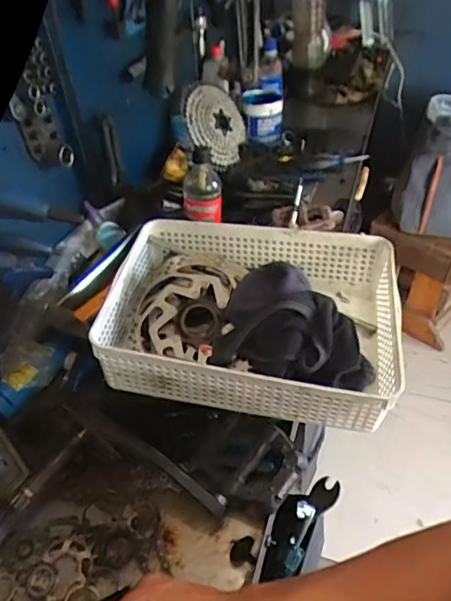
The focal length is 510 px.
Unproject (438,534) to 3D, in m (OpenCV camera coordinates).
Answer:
(0.161, 0.177, 0.385)

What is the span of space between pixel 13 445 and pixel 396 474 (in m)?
1.16

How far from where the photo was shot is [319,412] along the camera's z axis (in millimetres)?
530

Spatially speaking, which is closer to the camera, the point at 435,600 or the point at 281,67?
the point at 435,600

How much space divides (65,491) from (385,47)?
143.1 cm

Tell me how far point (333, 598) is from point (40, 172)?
0.64 metres

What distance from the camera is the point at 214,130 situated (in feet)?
3.61

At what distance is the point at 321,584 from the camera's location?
14.74 inches

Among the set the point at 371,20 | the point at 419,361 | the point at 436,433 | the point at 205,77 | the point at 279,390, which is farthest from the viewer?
the point at 419,361

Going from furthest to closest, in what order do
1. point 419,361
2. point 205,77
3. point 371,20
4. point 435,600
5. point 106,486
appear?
1. point 419,361
2. point 371,20
3. point 205,77
4. point 106,486
5. point 435,600

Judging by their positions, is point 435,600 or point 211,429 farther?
point 211,429

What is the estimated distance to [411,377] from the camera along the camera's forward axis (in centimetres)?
170.8

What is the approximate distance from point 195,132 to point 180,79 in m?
0.11

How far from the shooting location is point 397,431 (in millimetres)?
1542

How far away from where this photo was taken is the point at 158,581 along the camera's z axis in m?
0.39

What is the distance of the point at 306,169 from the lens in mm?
1072

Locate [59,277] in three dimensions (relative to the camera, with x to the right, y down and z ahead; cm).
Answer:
(-25.4, -3.5, 76.3)

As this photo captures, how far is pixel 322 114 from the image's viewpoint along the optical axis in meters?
1.41

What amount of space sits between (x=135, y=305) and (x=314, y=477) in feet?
3.12

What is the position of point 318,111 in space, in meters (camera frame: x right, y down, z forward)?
(0.254, -0.520, 1.404)

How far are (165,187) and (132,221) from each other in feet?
0.28

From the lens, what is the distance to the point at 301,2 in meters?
1.23

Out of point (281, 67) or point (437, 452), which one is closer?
point (281, 67)
